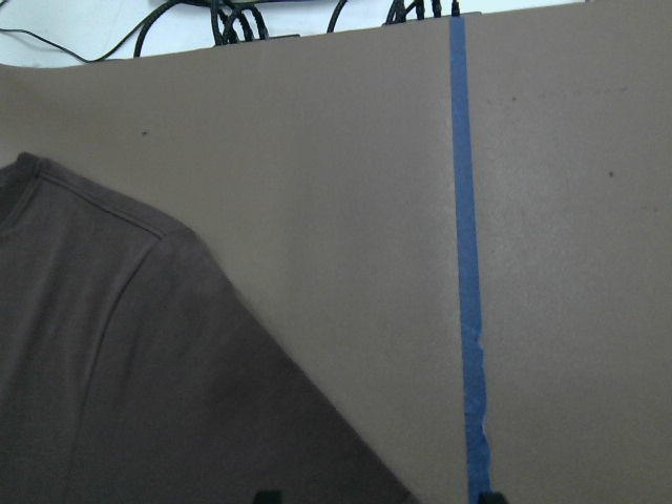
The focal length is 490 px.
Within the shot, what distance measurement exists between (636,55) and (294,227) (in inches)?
9.04

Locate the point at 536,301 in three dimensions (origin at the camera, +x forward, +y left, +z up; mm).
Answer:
(237, -97, -25)

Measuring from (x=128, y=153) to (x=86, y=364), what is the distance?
14.8 cm

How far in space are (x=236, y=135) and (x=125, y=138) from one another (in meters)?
0.09

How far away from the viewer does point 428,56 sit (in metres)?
0.32

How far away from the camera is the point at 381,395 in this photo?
232mm

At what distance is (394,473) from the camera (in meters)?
0.22

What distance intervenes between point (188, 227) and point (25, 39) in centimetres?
50.7

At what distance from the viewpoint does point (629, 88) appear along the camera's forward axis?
0.28m

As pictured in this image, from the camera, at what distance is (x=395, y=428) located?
224 mm

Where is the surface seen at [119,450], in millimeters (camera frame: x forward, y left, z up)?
(245, 110, -102)

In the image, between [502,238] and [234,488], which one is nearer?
[234,488]

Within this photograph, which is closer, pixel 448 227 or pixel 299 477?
pixel 299 477

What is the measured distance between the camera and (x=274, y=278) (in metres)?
0.27

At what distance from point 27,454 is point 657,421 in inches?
11.98

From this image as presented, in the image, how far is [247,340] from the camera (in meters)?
0.26

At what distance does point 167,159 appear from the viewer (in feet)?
1.08

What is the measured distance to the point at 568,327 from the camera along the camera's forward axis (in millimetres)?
229

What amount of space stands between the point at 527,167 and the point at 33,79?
1.276 ft

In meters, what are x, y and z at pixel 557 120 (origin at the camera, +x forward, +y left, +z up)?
(0.280, -0.127, 0.075)

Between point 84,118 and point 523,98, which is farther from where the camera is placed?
point 84,118

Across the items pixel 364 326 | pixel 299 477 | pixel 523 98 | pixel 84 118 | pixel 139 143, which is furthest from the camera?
pixel 84 118

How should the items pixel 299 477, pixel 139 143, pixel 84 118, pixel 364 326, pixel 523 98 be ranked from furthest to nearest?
pixel 84 118, pixel 139 143, pixel 523 98, pixel 364 326, pixel 299 477
